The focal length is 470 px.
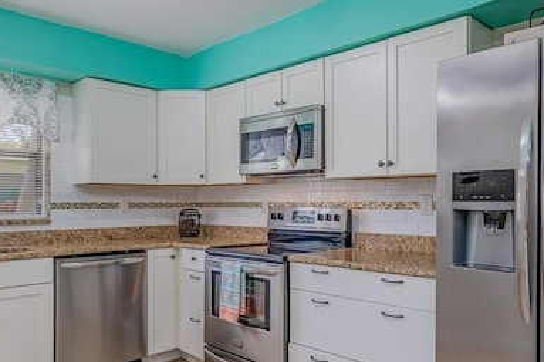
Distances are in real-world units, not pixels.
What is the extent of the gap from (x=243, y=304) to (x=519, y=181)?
1.82m

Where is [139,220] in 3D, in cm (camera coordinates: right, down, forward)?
(-114, 35, 414)

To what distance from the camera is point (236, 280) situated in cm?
293

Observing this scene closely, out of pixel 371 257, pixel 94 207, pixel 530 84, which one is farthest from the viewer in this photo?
pixel 94 207

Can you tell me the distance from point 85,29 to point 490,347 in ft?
10.9

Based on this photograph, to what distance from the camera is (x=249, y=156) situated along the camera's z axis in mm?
3482

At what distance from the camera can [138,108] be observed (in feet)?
12.6

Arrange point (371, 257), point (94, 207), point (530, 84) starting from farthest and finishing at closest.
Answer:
point (94, 207) > point (371, 257) > point (530, 84)

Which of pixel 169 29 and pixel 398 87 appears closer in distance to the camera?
pixel 398 87

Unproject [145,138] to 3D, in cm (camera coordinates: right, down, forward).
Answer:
(-101, -33, 388)

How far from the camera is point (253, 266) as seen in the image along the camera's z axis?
285 centimetres

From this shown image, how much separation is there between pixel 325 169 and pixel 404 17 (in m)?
0.98

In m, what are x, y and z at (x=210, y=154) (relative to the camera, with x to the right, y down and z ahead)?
(-0.49, -0.21, 3.89)

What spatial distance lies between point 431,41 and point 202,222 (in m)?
2.73

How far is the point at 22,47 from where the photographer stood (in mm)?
3245

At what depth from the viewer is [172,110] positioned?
156 inches

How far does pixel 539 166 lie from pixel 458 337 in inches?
29.4

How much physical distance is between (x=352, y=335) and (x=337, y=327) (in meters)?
0.11

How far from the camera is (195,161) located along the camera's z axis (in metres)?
3.94

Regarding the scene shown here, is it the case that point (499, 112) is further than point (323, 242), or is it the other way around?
point (323, 242)

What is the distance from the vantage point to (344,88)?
112 inches

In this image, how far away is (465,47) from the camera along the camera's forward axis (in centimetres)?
228

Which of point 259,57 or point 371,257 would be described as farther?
point 259,57
